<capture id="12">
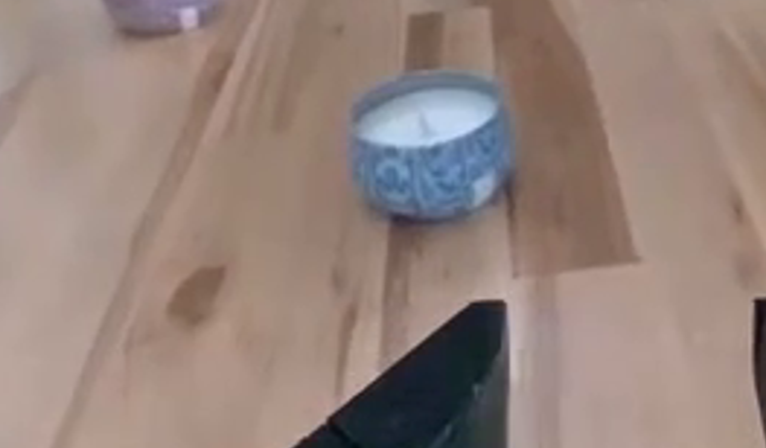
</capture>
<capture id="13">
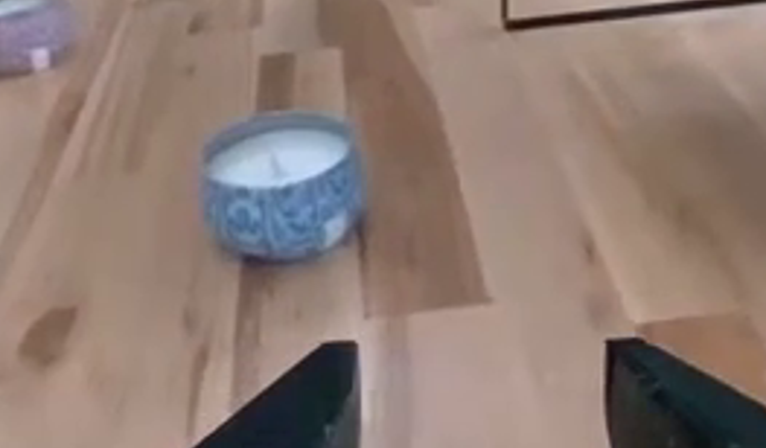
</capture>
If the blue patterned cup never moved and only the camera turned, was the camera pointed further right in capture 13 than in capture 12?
yes
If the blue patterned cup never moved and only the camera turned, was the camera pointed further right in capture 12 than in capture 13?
no
